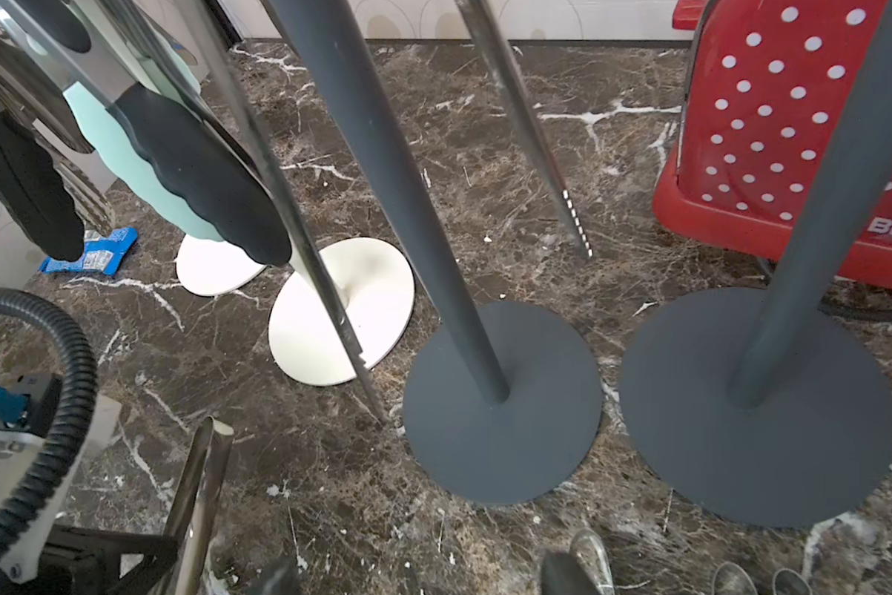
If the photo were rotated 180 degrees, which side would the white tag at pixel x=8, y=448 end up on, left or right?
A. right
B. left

A. right

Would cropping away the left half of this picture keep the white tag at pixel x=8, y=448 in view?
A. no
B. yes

A. no

